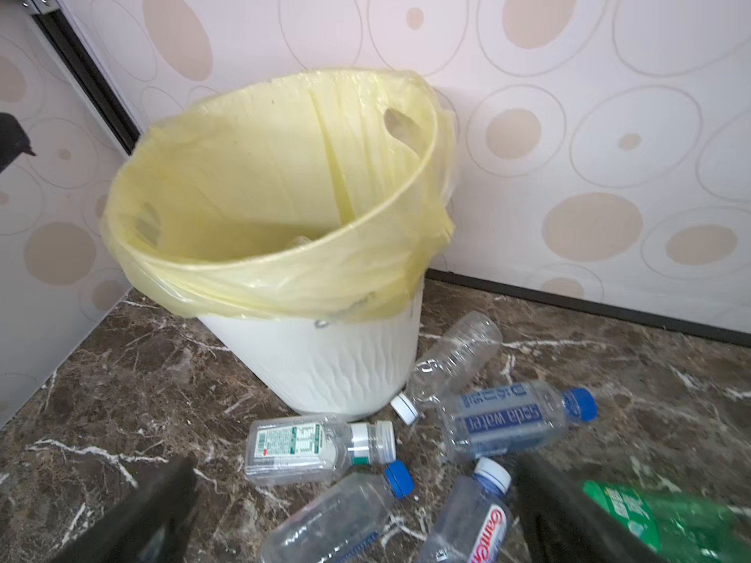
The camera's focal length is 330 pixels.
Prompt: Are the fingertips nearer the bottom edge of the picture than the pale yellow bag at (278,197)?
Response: Yes

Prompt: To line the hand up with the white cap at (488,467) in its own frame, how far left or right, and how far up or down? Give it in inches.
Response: 5.3 in to the right; 8.4 in down

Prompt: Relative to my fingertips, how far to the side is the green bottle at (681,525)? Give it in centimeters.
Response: 26.5 cm to the right

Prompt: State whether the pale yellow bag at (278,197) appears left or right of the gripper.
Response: Left

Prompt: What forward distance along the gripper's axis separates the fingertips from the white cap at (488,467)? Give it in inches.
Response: 6.0 in

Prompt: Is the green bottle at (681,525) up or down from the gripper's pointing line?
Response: Down

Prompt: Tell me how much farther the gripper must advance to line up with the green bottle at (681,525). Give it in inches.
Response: 3.6 in

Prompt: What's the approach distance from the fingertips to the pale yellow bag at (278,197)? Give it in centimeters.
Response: 37.1 cm

